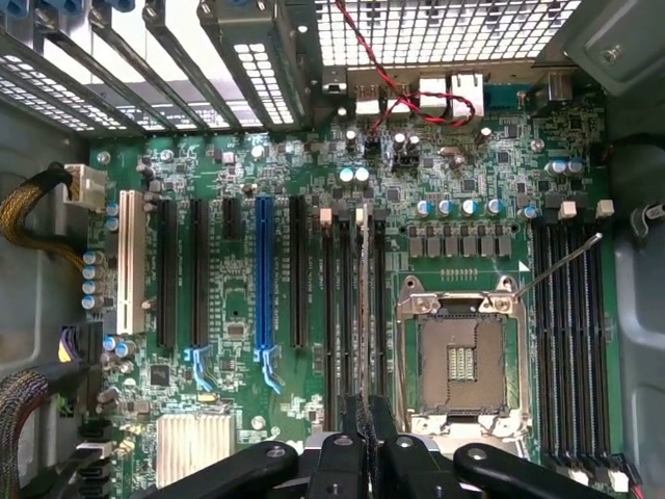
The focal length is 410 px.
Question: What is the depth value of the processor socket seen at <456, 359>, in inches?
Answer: Maybe 9.5 in.

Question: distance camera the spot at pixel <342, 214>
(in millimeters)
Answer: Roughly 230 mm from the viewpoint.

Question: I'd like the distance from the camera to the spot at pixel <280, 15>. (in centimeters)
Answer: Estimated at 15.2 cm.

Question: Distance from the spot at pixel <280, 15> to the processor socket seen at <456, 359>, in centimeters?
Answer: Straight line: 20.0 cm.

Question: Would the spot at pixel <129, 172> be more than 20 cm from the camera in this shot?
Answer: yes

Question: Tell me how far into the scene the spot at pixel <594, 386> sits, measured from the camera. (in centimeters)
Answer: The spot at pixel <594, 386> sits about 23.2 cm away.

